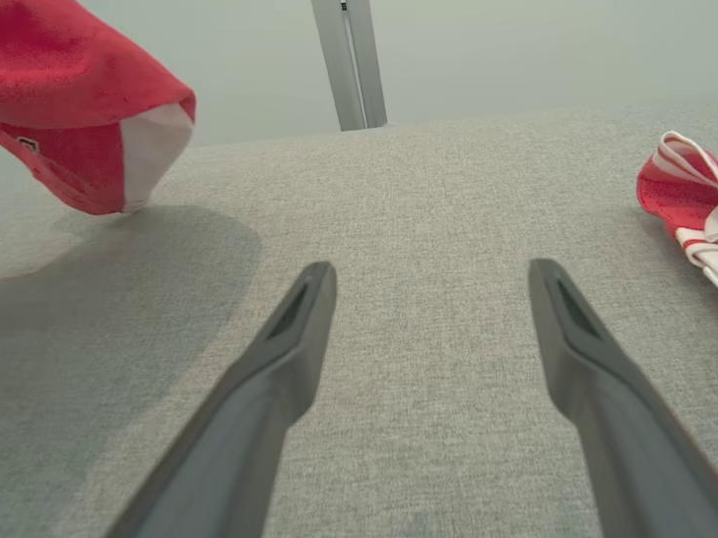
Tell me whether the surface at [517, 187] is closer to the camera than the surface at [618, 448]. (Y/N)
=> N
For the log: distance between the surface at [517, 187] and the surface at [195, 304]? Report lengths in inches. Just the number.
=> 7.6
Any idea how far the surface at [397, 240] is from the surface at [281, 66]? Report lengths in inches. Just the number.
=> 18.3
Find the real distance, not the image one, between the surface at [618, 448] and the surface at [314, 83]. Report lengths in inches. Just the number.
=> 25.6
